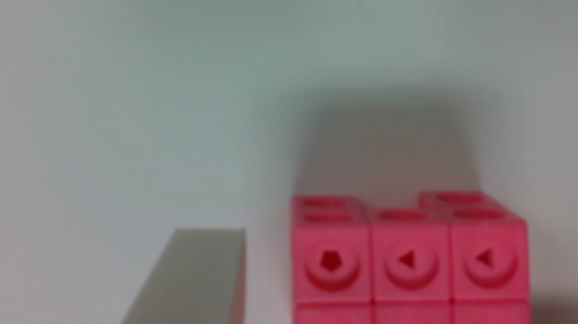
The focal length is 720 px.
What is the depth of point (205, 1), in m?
0.217
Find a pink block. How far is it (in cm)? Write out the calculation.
Location: (330, 226)
Edges: (292, 250), (370, 250)
Span in pixels = 370 - 292 = 78 px
True span: about 1.9 cm
Depth = focal length * true span / span in pixels = 720 * 1.9 / 78 = 17.5 cm
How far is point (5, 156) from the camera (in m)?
0.216
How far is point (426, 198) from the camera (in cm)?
21.0
